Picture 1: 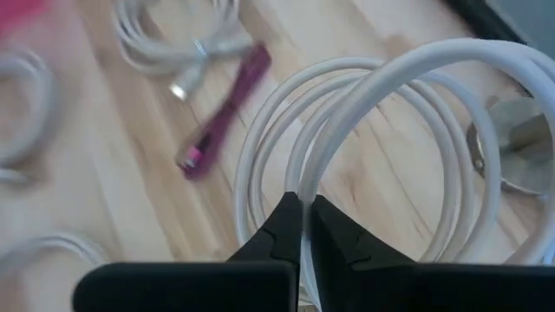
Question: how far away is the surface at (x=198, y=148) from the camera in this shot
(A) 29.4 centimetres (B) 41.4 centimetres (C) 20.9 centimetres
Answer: A

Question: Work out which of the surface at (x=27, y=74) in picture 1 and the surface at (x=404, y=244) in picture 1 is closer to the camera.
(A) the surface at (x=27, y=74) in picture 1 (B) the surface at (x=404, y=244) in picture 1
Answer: B

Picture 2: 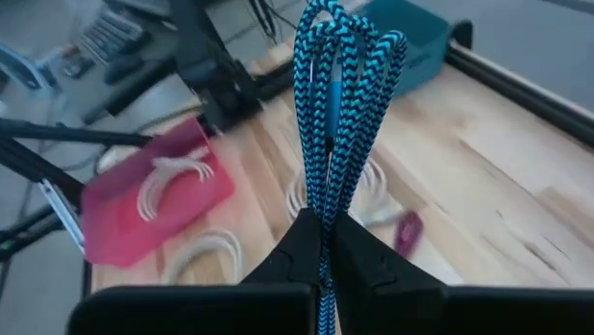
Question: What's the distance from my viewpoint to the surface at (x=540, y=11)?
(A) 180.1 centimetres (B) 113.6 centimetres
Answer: A

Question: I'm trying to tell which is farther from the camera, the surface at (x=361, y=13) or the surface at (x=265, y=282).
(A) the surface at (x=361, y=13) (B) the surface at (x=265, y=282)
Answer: A

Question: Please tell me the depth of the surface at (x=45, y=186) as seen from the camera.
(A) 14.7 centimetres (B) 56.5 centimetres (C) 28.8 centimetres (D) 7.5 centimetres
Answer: B

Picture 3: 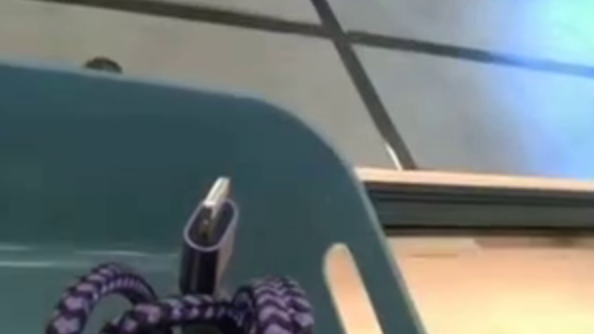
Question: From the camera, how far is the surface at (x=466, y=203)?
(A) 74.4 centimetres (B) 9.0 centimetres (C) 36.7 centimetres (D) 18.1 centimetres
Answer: C

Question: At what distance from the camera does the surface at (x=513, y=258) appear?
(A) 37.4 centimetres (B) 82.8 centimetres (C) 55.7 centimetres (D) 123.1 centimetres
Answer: A

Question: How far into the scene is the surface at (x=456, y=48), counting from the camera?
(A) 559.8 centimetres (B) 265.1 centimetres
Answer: B

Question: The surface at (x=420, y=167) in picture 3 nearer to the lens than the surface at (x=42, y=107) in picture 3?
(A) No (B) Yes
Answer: A

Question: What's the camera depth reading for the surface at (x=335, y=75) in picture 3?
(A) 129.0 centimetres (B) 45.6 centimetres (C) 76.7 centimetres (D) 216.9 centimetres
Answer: D

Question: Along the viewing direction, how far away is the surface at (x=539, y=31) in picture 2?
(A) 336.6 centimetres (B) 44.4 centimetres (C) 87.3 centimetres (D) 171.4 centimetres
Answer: D

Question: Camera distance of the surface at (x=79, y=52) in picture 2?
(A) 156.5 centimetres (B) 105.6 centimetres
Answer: B

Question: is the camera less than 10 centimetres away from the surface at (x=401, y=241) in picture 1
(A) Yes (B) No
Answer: B

